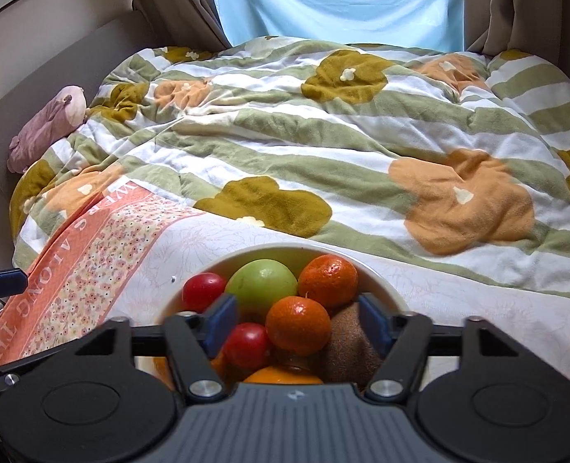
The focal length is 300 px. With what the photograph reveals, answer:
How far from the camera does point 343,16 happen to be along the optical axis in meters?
1.080

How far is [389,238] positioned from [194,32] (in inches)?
56.24

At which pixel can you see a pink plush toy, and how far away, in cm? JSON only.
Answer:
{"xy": [47, 130], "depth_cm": 83.2}

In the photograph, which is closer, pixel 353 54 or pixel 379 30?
pixel 353 54

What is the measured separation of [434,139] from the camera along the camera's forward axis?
0.559 metres

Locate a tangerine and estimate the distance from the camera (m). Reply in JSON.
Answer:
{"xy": [299, 326], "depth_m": 0.164}

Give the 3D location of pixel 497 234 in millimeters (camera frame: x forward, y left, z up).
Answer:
(422, -351, -6)

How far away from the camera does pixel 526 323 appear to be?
17.7cm

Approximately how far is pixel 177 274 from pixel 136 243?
0.084 m

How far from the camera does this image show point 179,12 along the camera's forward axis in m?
1.165

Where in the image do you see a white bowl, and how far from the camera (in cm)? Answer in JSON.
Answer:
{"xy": [389, 293], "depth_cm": 19.0}

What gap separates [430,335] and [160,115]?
1061 mm

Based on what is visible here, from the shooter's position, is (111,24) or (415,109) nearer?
(415,109)

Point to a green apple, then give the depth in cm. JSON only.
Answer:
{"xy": [261, 284], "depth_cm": 19.7}

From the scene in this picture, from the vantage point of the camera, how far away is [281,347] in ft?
0.557

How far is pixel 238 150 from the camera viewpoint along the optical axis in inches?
28.59

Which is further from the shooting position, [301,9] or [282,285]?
[301,9]

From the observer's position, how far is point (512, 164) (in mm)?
463

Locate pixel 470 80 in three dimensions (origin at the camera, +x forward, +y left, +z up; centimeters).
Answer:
(70.2, -54.0, 44.3)

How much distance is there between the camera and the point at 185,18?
1.188 meters

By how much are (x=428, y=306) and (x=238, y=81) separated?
3.017ft
